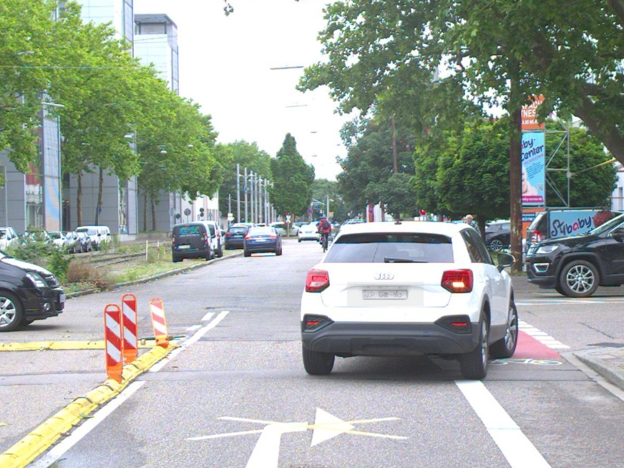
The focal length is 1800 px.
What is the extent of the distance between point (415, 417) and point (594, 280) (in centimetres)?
1840

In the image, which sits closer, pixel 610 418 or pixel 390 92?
pixel 610 418

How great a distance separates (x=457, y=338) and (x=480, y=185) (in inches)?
1878

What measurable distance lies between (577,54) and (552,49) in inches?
65.7

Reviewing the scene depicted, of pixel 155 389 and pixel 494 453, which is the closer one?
pixel 494 453

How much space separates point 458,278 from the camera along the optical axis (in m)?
16.7

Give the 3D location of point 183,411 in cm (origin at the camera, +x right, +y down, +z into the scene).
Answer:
(-106, 146, 1491)

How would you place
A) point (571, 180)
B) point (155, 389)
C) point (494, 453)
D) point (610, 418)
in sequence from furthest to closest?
point (571, 180), point (155, 389), point (610, 418), point (494, 453)

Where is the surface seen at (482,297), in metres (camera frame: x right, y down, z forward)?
(1.58, 0.58, 16.64)

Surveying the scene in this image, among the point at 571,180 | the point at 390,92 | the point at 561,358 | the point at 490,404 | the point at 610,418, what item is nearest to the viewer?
the point at 610,418

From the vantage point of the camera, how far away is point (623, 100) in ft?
125

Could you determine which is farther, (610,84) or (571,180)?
(571,180)

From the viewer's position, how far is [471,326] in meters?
16.5

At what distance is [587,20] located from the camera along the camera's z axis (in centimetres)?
4059

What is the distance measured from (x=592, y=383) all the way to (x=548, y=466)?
5873mm

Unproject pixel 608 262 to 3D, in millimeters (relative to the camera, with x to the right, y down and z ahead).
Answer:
(5366, 507, 32570)

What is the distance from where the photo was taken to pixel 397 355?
16733 mm

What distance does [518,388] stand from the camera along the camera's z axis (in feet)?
55.6

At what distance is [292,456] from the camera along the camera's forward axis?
12.2 metres

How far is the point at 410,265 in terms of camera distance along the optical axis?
54.8 ft

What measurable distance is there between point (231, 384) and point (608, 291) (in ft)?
53.6

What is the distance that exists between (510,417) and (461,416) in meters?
0.40

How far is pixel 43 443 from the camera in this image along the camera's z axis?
485 inches
